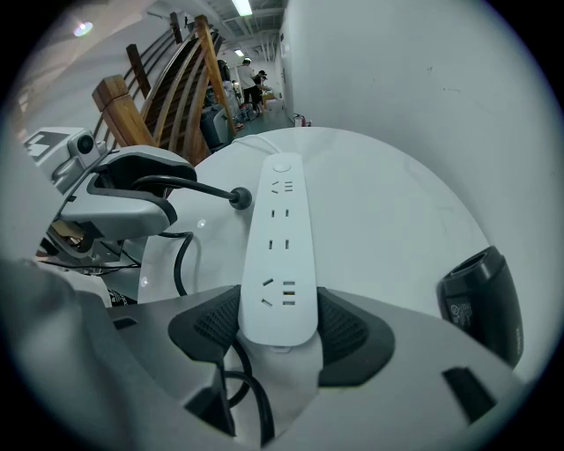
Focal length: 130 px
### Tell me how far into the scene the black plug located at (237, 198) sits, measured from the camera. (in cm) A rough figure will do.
15

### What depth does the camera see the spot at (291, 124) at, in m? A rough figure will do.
2.33

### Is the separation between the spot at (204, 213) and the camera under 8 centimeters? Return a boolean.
false

